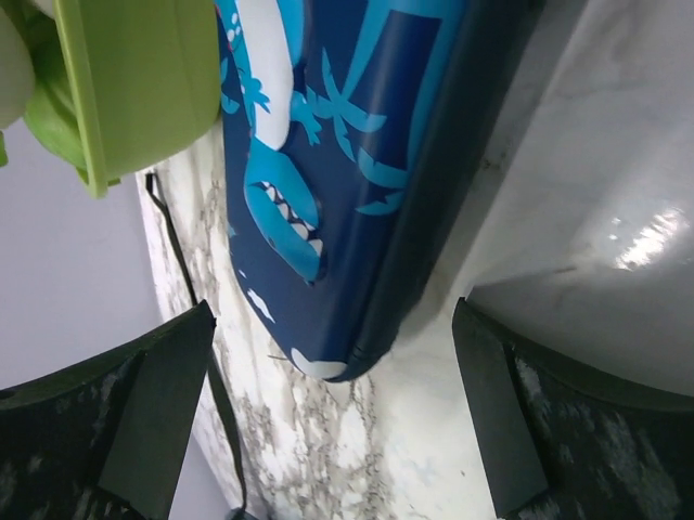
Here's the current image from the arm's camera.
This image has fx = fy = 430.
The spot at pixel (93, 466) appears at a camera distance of 8.1 centimetres.
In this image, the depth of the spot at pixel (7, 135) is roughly 41.7 centimetres.
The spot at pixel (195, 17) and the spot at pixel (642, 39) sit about 17.1 centimetres from each other.
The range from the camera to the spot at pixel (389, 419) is 21.8 centimetres.
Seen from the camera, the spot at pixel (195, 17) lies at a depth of 18.3 centimetres.
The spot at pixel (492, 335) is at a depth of 11.4 centimetres.
